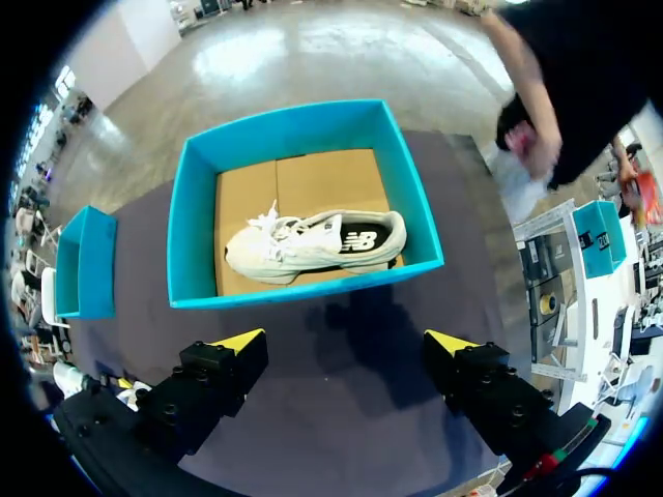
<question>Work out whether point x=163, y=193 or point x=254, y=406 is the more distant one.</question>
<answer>Point x=163, y=193</answer>
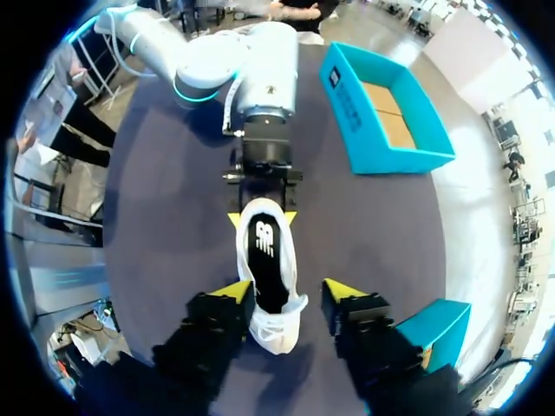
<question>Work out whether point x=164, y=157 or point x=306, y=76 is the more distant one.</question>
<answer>Point x=306, y=76</answer>
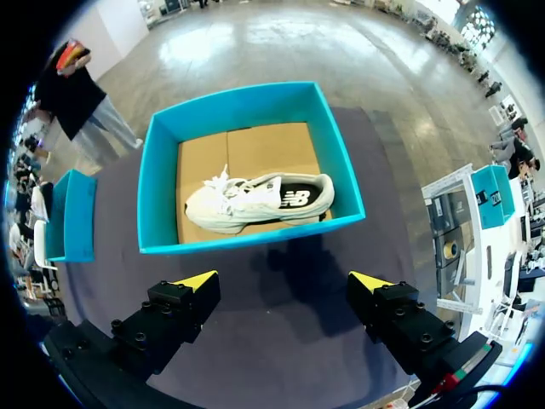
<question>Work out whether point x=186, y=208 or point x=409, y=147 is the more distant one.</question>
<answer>Point x=409, y=147</answer>
